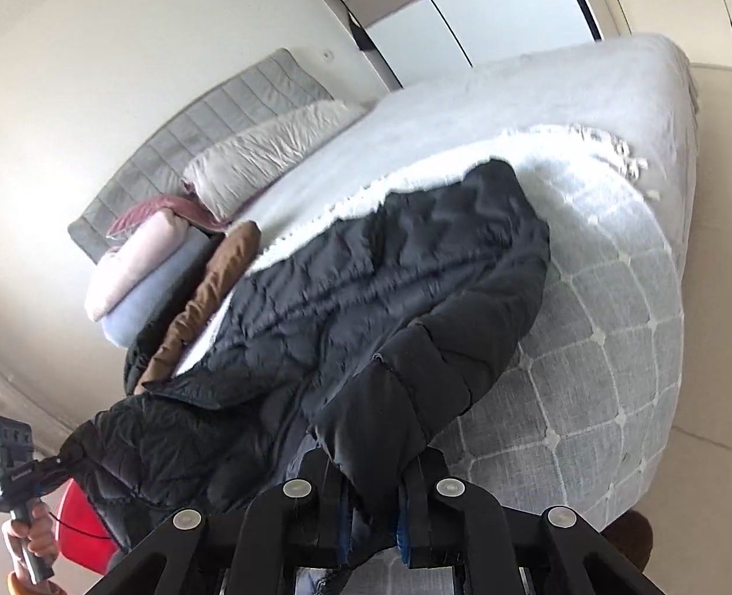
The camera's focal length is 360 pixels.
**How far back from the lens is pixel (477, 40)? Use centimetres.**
Roughly 170 cm from the viewpoint.

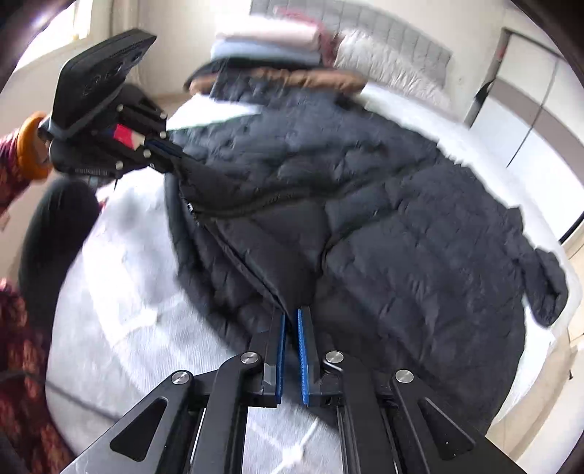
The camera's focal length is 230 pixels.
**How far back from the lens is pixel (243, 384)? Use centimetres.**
Roughly 6 cm from the viewpoint.

